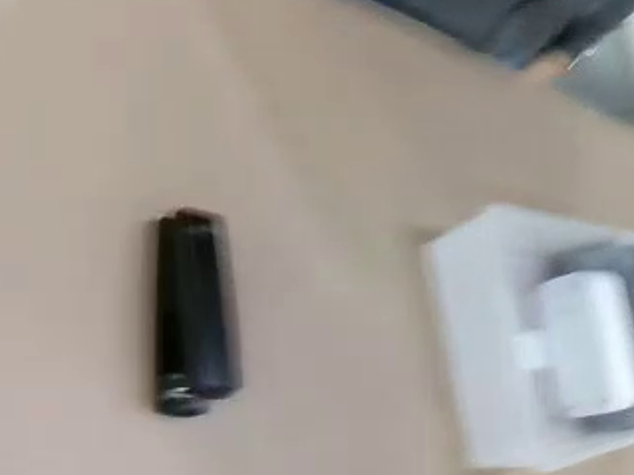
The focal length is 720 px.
### Looking from the camera, how much further away is the spot at <511, 150> than the spot at <386, 398>, in millimetres? A rough figure will do. Write numbers in words.
Two hundred fifteen millimetres.

### Can you tell me which is farther away, the spot at <468, 44> or the spot at <187, 18>?
The spot at <468, 44>.

### Depth estimate for the spot at <311, 20>, please. Answer in millimetres. A rough figure will do. Write numbers in words.
Six hundred three millimetres.

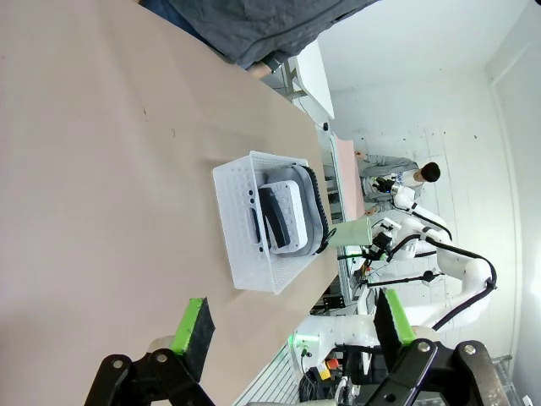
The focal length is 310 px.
### Looking from the camera, how much further away is the spot at <503, 355> than the spot at <322, 138>, in millimetres? A rough figure will do. Write numbers in words.
Seven hundred seventy-two millimetres.

### Can you tell me which is farther away, the spot at <469, 125> or the spot at <328, 96>?
The spot at <469, 125>.

### Depth estimate for the spot at <377, 25>, please. Answer in millimetres. A rough figure will do. Write numbers in words.
Two thousand two hundred eighty-two millimetres.

